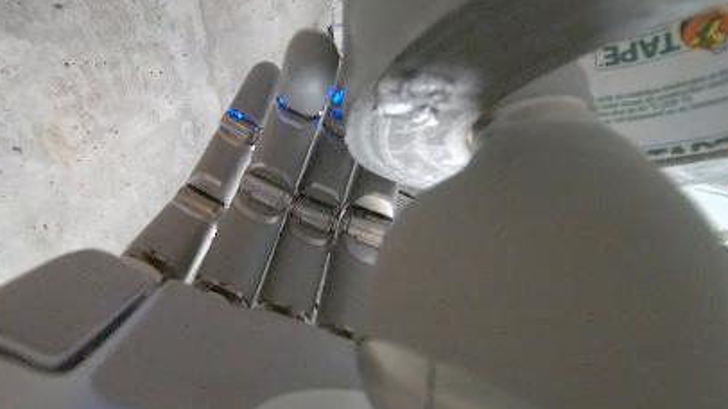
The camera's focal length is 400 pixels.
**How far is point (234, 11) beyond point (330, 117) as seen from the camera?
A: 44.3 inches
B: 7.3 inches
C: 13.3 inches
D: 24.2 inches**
D

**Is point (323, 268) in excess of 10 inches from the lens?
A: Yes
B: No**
B

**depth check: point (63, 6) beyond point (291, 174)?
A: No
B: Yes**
B

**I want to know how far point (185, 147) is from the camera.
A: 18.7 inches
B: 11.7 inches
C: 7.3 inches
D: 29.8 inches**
D

